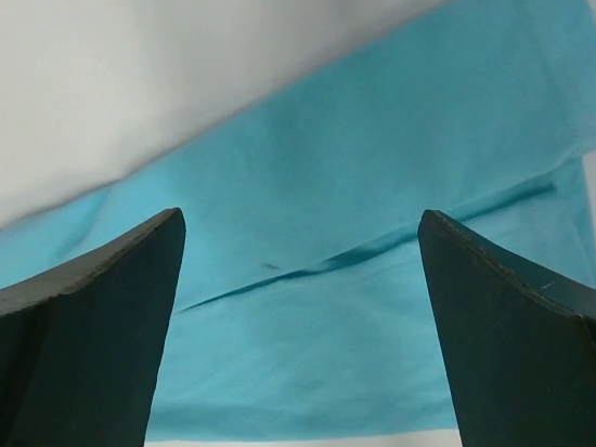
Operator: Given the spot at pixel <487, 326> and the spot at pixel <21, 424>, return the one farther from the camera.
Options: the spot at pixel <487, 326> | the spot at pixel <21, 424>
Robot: the spot at pixel <487, 326>
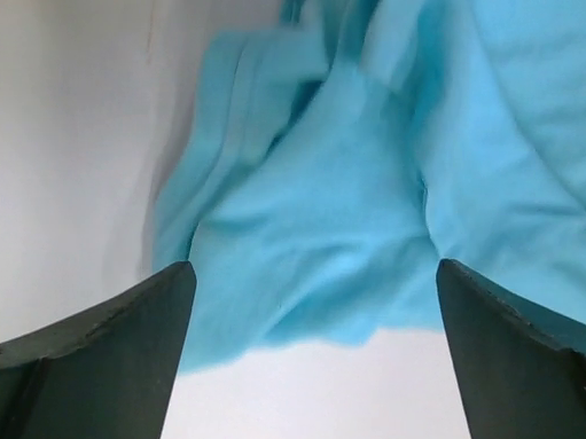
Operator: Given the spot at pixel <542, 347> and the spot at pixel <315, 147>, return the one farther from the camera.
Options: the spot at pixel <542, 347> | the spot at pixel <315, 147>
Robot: the spot at pixel <315, 147>
